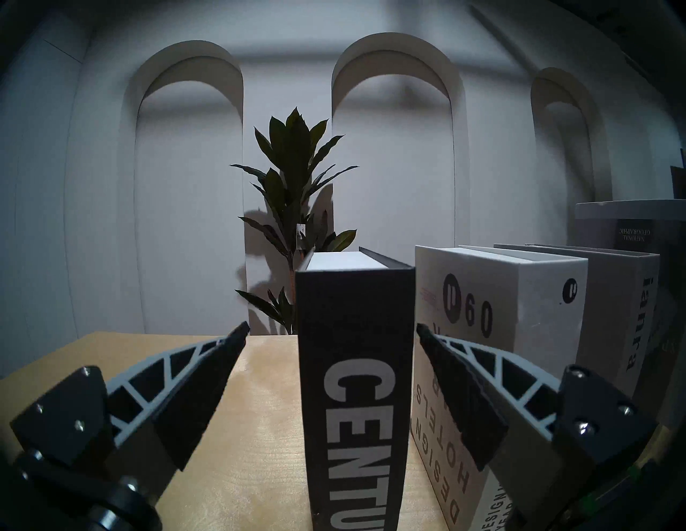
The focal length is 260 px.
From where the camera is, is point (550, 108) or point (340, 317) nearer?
point (340, 317)

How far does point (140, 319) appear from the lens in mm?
1580

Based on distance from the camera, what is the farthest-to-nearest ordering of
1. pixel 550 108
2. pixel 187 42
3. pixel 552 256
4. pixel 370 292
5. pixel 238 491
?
pixel 550 108
pixel 187 42
pixel 238 491
pixel 552 256
pixel 370 292

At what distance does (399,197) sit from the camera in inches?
64.17

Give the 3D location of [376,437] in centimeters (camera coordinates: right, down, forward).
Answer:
(1.8, 7.6, 10.7)

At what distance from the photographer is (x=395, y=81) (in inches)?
61.14

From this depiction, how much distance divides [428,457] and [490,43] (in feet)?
7.129

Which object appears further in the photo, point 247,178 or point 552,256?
point 247,178

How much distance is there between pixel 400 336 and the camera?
0.101 m

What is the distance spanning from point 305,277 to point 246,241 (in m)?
1.416

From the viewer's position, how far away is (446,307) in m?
0.193

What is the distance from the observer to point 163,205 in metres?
1.547

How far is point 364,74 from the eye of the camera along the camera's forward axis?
1.541m

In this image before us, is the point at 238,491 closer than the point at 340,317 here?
No

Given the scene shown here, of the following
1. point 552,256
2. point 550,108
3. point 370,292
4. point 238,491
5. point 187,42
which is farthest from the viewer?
point 550,108

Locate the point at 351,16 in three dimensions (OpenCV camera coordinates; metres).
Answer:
(0.090, -1.470, 1.318)

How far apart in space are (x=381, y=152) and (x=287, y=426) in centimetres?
161.2

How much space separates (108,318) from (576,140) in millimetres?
3544

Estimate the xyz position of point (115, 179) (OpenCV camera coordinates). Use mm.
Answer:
(-1301, -494, 1339)

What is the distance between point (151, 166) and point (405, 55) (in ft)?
5.924

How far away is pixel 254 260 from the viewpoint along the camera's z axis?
143.5 cm

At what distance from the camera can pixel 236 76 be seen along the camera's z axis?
4.899ft

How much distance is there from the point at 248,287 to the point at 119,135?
1225 mm
